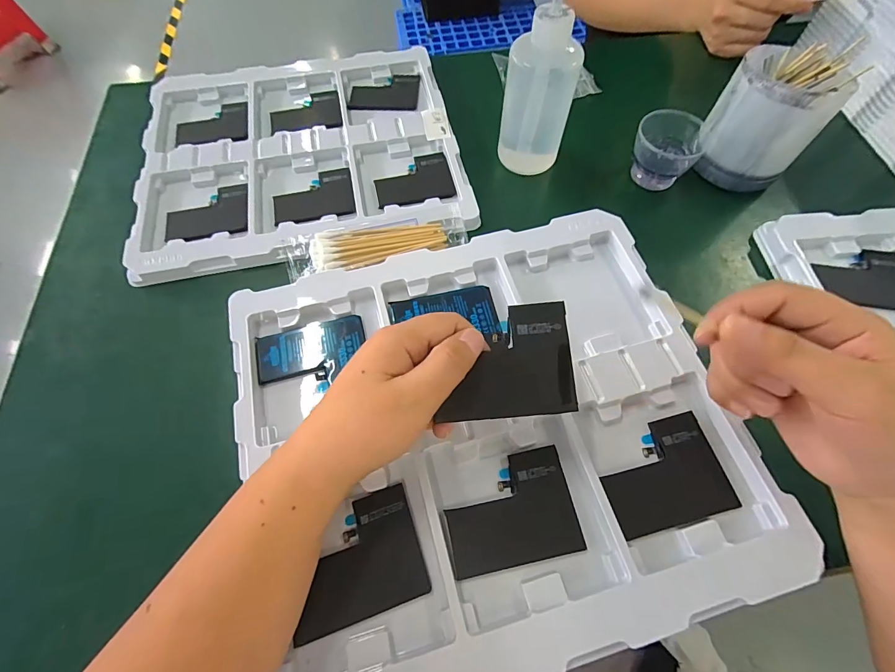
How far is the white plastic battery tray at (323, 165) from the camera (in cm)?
42.2
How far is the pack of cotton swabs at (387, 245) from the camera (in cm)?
35.9
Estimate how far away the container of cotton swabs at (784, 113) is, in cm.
36.8
